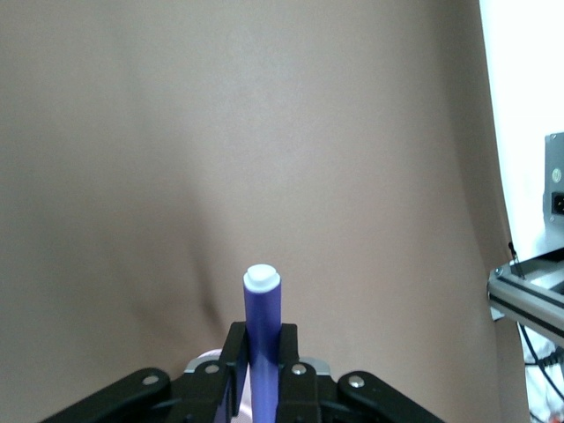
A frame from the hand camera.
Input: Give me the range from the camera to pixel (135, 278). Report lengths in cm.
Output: About 37.3 centimetres
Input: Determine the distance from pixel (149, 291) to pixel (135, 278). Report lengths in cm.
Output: About 2.1 centimetres
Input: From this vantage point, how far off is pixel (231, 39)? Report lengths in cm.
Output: About 35.0 centimetres
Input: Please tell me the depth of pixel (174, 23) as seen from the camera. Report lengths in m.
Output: About 0.338 metres
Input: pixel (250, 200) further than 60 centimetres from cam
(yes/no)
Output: No
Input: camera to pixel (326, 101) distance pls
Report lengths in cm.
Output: About 37.7 centimetres
